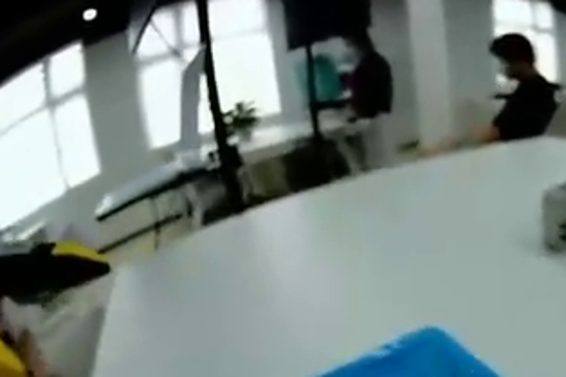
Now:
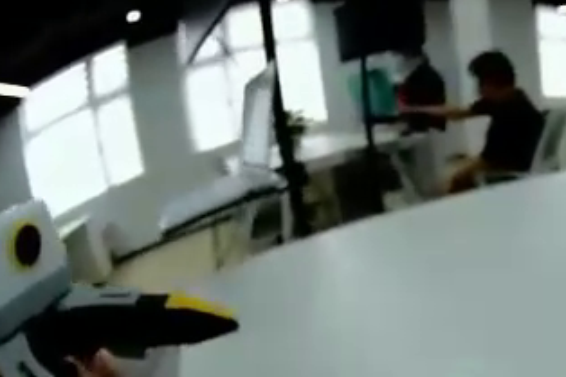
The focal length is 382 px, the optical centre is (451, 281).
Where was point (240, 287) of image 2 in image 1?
[171, 264]
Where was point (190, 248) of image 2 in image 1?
[147, 246]
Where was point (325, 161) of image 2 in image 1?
[274, 150]
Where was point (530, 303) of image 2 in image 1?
[434, 259]
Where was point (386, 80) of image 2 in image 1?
[332, 67]
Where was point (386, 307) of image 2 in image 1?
[290, 270]
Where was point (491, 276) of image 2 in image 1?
[399, 237]
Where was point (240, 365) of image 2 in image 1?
[149, 332]
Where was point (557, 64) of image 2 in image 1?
hidden
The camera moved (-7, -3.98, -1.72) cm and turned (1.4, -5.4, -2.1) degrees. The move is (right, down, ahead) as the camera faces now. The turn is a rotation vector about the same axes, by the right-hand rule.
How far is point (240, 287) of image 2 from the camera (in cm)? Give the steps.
Same point in image 1: (171, 264)
Lens distortion: too large to triangulate
Depth by eye: about 53.6 cm
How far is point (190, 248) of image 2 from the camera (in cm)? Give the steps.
Same point in image 1: (147, 246)
Lens distortion: too large to triangulate
Depth by eye: about 281.9 cm
